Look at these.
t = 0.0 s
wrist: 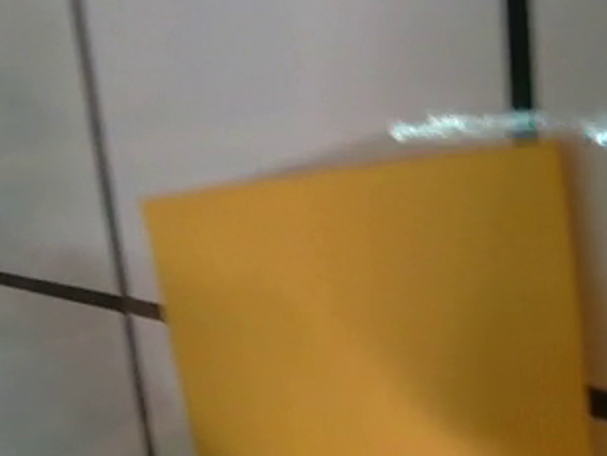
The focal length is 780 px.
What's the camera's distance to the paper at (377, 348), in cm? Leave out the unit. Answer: 12.1
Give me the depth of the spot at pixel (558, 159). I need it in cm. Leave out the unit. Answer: 9.3
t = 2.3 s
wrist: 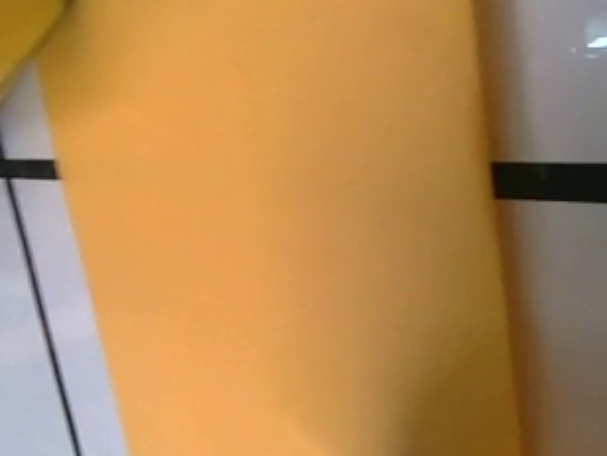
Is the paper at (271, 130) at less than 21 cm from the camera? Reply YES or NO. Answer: YES
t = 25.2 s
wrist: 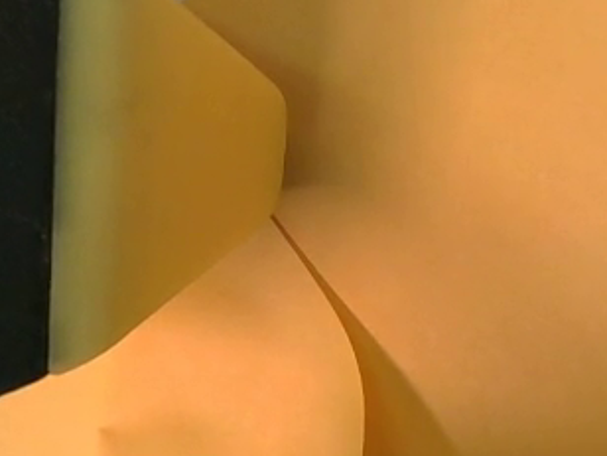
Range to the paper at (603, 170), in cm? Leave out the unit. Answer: 8.8
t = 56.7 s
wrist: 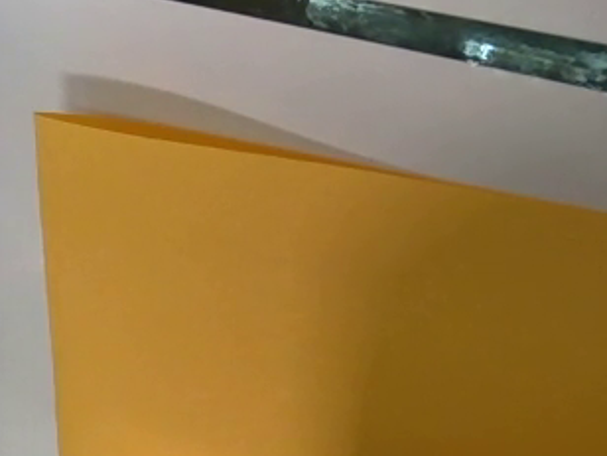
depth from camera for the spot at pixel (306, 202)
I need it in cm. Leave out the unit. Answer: 8.5
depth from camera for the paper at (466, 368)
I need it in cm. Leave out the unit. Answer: 8.0
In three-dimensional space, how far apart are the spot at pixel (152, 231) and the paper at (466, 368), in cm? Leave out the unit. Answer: 4.2
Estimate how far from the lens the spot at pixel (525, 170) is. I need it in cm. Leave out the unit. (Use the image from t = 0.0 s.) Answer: 9.6
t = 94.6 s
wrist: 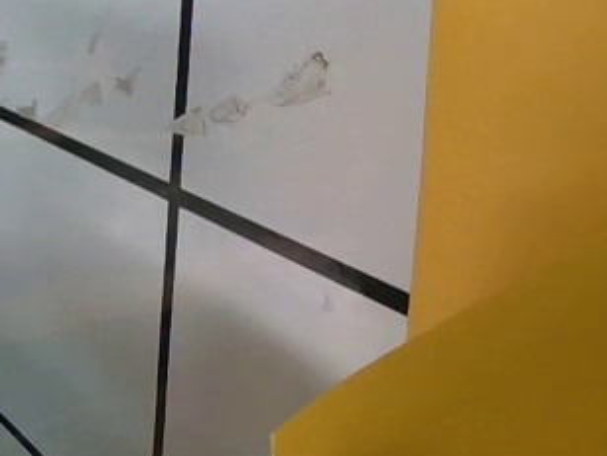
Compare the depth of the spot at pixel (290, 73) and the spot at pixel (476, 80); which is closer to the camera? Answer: spot at pixel (476, 80)
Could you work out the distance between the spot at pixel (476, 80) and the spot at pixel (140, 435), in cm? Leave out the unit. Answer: 12.7
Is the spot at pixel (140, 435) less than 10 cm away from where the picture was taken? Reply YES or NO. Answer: NO
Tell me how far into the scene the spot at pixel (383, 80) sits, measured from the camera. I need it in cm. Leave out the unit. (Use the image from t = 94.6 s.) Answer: 12.2
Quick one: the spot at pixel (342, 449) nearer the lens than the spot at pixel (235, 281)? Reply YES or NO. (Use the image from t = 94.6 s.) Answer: YES
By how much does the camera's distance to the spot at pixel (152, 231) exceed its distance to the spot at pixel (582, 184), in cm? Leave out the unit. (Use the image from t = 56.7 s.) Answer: 2.8
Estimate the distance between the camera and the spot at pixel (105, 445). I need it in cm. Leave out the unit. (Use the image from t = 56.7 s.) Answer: 11.4
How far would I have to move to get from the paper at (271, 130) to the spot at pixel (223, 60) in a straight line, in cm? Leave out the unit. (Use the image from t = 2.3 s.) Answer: 1.2
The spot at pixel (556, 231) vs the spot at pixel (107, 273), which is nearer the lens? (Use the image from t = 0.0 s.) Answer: spot at pixel (556, 231)
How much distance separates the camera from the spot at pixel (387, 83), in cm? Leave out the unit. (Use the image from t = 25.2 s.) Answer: 10.0
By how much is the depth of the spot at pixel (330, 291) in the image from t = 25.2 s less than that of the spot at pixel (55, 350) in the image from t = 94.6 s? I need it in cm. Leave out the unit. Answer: 12.0
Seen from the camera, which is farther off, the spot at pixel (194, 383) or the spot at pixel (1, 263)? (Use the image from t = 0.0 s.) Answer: spot at pixel (1, 263)
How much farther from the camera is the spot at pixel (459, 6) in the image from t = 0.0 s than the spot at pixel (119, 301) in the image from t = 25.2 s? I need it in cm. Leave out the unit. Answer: 3.1
